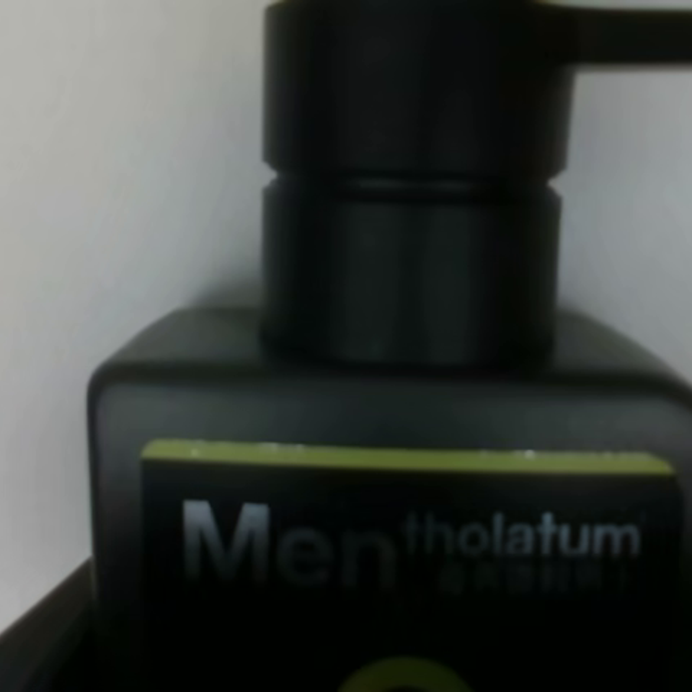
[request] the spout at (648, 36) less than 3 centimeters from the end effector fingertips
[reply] no
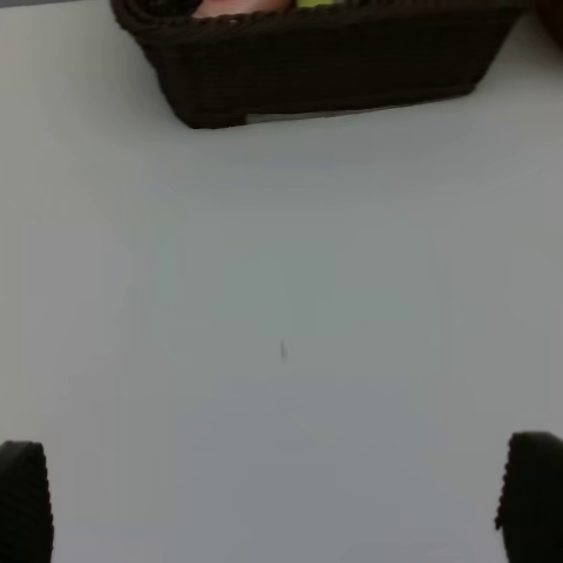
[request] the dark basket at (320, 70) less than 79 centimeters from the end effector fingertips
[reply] yes
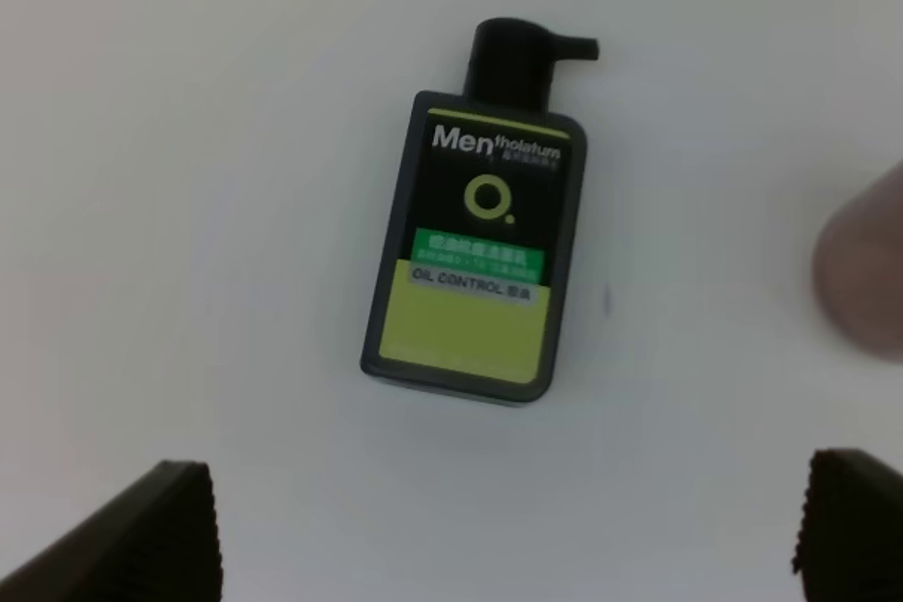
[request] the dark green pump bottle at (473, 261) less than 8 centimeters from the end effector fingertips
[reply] no
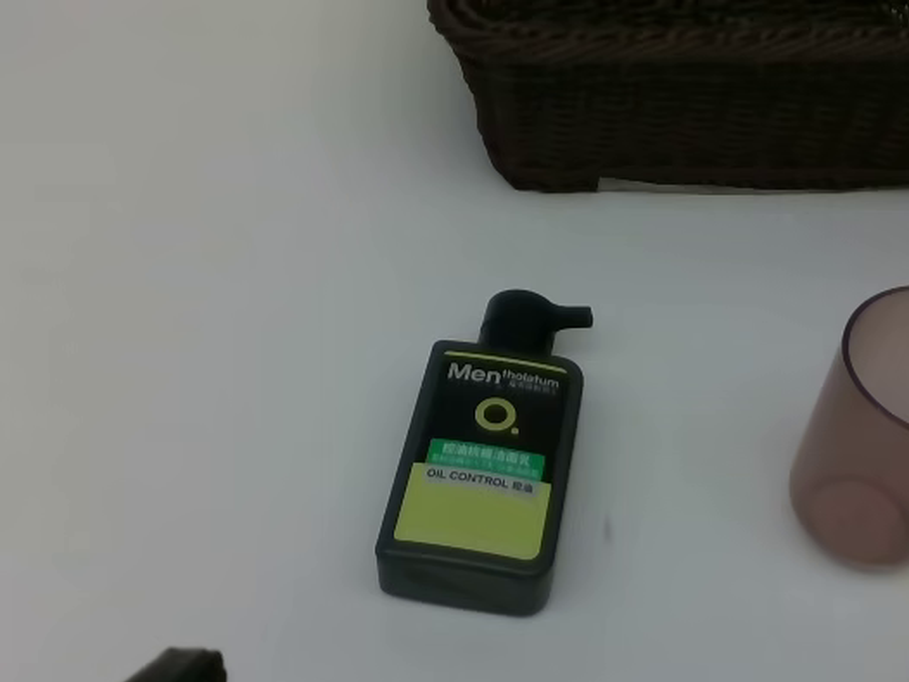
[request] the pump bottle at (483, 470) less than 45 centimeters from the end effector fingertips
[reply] yes
